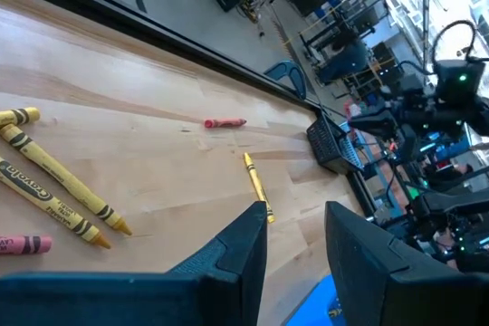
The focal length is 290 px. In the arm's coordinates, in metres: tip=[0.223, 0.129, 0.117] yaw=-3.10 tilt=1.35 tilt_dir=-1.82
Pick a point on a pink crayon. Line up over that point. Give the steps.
Pink crayon: at (22, 244)
Spot straight below the gripper: (102, 312)
Error right in the image ~ -0.055 m
Error up in the image ~ 0.012 m
Image right, in the arm's axes = (cos(yaw), sin(yaw)) = (cos(-3.10), sin(-3.10)) = (-0.999, -0.042)
Image up, in the arm's axes = (-sin(yaw), cos(yaw)) = (0.042, -0.999)
Move = error right * image right + error up * image up = -0.055 * (-0.999, -0.042) + 0.012 * (0.042, -0.999) = (0.055, -0.010) m
New position = tip + move = (0.223, 0.129) + (0.055, -0.010) = (0.278, 0.119) m
Distance to move = sqrt(0.055**2 + (-0.010)**2) = 0.056 m
Lined up to begin with (within 0.02 m)? 0.056 >= 0.02, so no
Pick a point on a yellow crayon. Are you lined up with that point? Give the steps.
Yellow crayon: at (15, 137)
Spot straight below the gripper: (102, 312)
Error right in the image ~ -0.090 m
Error up in the image ~ 0.064 m
Image right, in the arm's axes = (cos(yaw), sin(yaw)) = (cos(-3.10), sin(-3.10)) = (-0.999, -0.042)
Image up, in the arm's axes = (-sin(yaw), cos(yaw)) = (0.042, -0.999)
Move = error right * image right + error up * image up = -0.090 * (-0.999, -0.042) + 0.064 * (0.042, -0.999) = (0.093, -0.060) m
New position = tip + move = (0.223, 0.129) + (0.093, -0.060) = (0.316, 0.069) m
Distance to move = sqrt(0.093**2 + (-0.060)**2) = 0.111 m
Lined up (within 0.02 m)? 0.111 >= 0.02, so no
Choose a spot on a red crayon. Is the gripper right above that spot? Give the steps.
Red crayon: at (229, 122)
Spot straight below the gripper: (102, 312)
Error right in the image ~ 0.051 m
Error up in the image ~ 0.251 m
Image right, in the arm's axes = (cos(yaw), sin(yaw)) = (cos(-3.10), sin(-3.10)) = (-0.999, -0.042)
Image up, in the arm's axes = (-sin(yaw), cos(yaw)) = (0.042, -0.999)
Move = error right * image right + error up * image up = 0.051 * (-0.999, -0.042) + 0.251 * (0.042, -0.999) = (-0.040, -0.253) m
New position = tip + move = (0.223, 0.129) + (-0.040, -0.253) = (0.183, -0.124) m
Distance to move = sqrt((-0.040)**2 + (-0.253)**2) = 0.256 m
Lined up (within 0.02 m)? 0.256 >= 0.02, so no
